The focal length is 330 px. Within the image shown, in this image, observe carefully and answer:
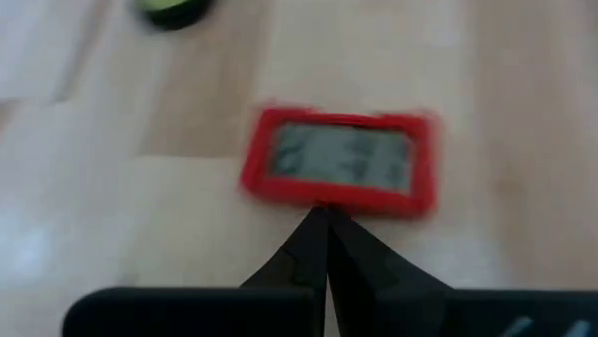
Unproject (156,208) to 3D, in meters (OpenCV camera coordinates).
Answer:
(-0.054, 0.015, 0.123)

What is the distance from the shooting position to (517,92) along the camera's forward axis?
0.123m

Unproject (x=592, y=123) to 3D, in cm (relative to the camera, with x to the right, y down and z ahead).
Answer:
(10.3, -1.6, 11.4)

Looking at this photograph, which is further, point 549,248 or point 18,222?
point 18,222

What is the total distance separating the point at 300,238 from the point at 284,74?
83mm

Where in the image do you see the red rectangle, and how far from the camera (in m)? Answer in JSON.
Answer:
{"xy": [340, 160], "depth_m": 0.117}

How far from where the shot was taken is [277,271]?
6.5 cm

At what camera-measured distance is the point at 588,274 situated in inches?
3.79

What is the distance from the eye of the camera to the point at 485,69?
128 mm

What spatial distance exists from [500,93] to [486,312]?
113 mm

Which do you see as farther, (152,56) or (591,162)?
(152,56)

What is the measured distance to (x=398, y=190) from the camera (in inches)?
4.32

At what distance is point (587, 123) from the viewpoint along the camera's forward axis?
0.114 metres

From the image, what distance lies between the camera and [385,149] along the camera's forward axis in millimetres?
116

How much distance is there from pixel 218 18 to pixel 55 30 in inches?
3.66

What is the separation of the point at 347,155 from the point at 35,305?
0.123m

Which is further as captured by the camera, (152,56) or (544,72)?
(152,56)

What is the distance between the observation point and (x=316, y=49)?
14.3cm
